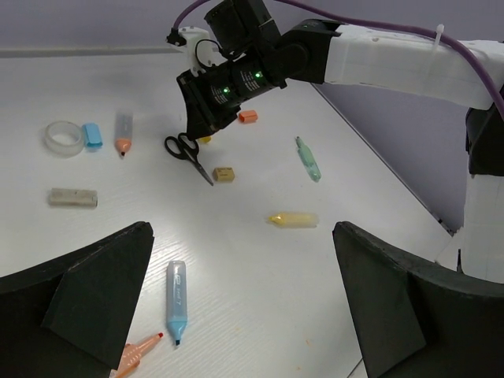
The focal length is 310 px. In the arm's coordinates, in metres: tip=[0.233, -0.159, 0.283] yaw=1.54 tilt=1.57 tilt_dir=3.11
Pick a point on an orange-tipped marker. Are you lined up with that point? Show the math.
Orange-tipped marker: at (134, 352)
Where the gripper would land if lowered straight down: (154, 349)
Gap right in the picture ≈ -0.022 m
Gap up in the picture ≈ -0.006 m
Picture right, in the arm's axes = (cos(yaw), sin(yaw)) = (cos(1.54), sin(1.54)) = (0.031, 1.000)
Picture up, in the arm's axes = (-sin(yaw), cos(yaw)) = (-1.000, 0.031)
Move = gap right · picture right + gap up · picture up = -0.022 · (0.031, 1.000) + (-0.006) · (-1.000, 0.031) = (0.005, -0.022) m
New position = tip + move = (0.233, -0.159) + (0.005, -0.022) = (0.238, -0.181) m
Distance to move = √(0.005² + (-0.022)²) = 0.023 m
Lined up (within 0.02 m)? 0.023 ≥ 0.02, so no
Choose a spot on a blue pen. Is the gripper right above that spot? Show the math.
Blue pen: at (176, 277)
Where the gripper would land if lowered straight down: (154, 349)
Gap right in the picture ≈ 0.009 m
Gap up in the picture ≈ 0.084 m
Picture right, in the arm's axes = (cos(yaw), sin(yaw)) = (cos(1.54), sin(1.54)) = (0.031, 1.000)
Picture up, in the arm's axes = (-sin(yaw), cos(yaw)) = (-1.000, 0.031)
Move = gap right · picture right + gap up · picture up = 0.009 · (0.031, 1.000) + 0.084 · (-1.000, 0.031) = (-0.084, 0.012) m
New position = tip + move = (0.233, -0.159) + (-0.084, 0.012) = (0.149, -0.147) m
Distance to move = √((-0.084)² + 0.012²) = 0.085 m
Lined up (within 0.02 m)? 0.085 ≥ 0.02, so no
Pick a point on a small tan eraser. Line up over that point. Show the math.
Small tan eraser: at (223, 175)
Where the gripper would land if lowered straight down: (154, 349)
Gap right in the picture ≈ 0.060 m
Gap up in the picture ≈ 0.274 m
Picture right, in the arm's axes = (cos(yaw), sin(yaw)) = (cos(1.54), sin(1.54)) = (0.031, 1.000)
Picture up, in the arm's axes = (-sin(yaw), cos(yaw)) = (-1.000, 0.031)
Move = gap right · picture right + gap up · picture up = 0.060 · (0.031, 1.000) + 0.274 · (-1.000, 0.031) = (-0.272, 0.068) m
New position = tip + move = (0.233, -0.159) + (-0.272, 0.068) = (-0.039, -0.091) m
Distance to move = √((-0.272)² + 0.068²) = 0.280 m
Lined up to begin with (within 0.02 m)? 0.280 ≥ 0.02, so no
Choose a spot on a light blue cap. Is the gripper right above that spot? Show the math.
Light blue cap: at (91, 130)
Where the gripper would land if lowered straight down: (154, 349)
Gap right in the picture ≈ -0.153 m
Gap up in the picture ≈ 0.285 m
Picture right, in the arm's axes = (cos(yaw), sin(yaw)) = (cos(1.54), sin(1.54)) = (0.031, 1.000)
Picture up, in the arm's axes = (-sin(yaw), cos(yaw)) = (-1.000, 0.031)
Move = gap right · picture right + gap up · picture up = -0.153 · (0.031, 1.000) + 0.285 · (-1.000, 0.031) = (-0.290, -0.144) m
New position = tip + move = (0.233, -0.159) + (-0.290, -0.144) = (-0.057, -0.303) m
Distance to move = √((-0.290)² + (-0.144)²) = 0.324 m
Lined up (within 0.02 m)? 0.324 ≥ 0.02, so no
